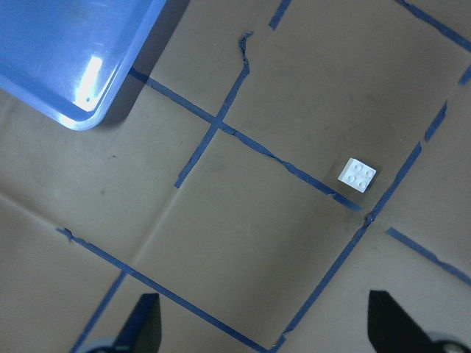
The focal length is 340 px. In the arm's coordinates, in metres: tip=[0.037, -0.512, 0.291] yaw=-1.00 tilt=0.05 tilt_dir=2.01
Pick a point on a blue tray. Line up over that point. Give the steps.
Blue tray: at (69, 51)
Spot straight below the gripper: (257, 200)
Error right in the image ≈ -0.238 m
Error up in the image ≈ 0.198 m
Image right, in the arm's axes = (cos(yaw), sin(yaw)) = (cos(-1.00), sin(-1.00)) = (0.540, -0.841)
Image up, in the arm's axes = (-sin(yaw), cos(yaw)) = (0.841, 0.540)
Move = error right × image right + error up × image up = -0.238 × (0.540, -0.841) + 0.198 × (0.841, 0.540) = (0.038, 0.307) m
New position = tip + move = (0.037, -0.512) + (0.038, 0.307) = (0.075, -0.205) m
Distance to move = √(0.038² + 0.307²) = 0.309 m
Lined up already (within 0.02 m)? 0.309 ≥ 0.02, so no
